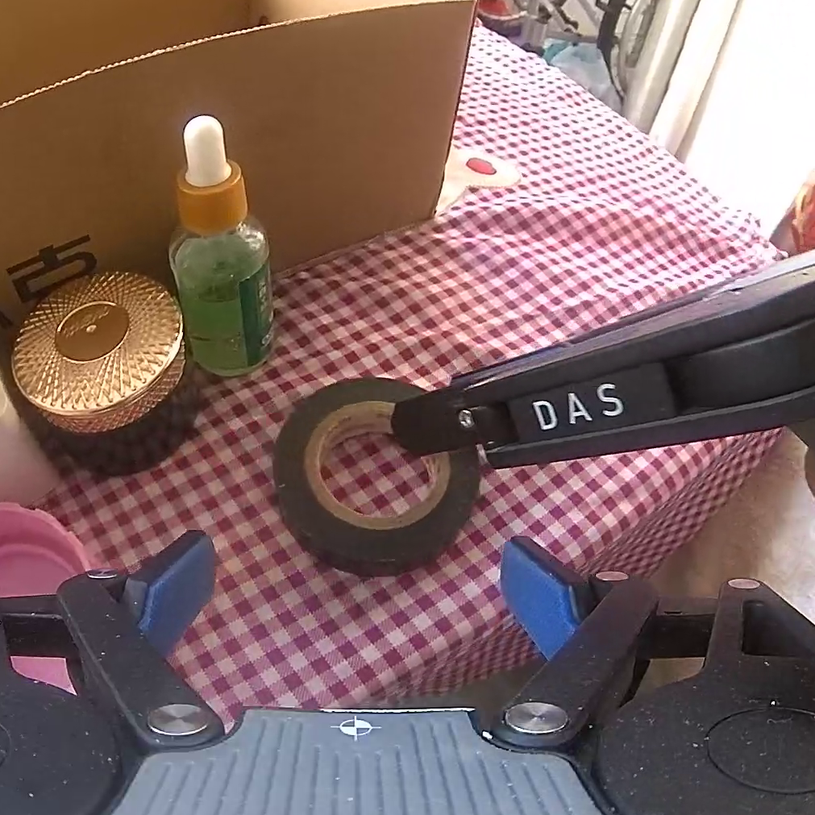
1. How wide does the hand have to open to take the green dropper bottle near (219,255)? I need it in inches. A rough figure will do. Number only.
1
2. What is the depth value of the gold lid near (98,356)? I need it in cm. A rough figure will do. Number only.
16
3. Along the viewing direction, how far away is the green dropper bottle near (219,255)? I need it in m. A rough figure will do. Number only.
0.17
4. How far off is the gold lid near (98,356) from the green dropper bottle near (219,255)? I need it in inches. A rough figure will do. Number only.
2
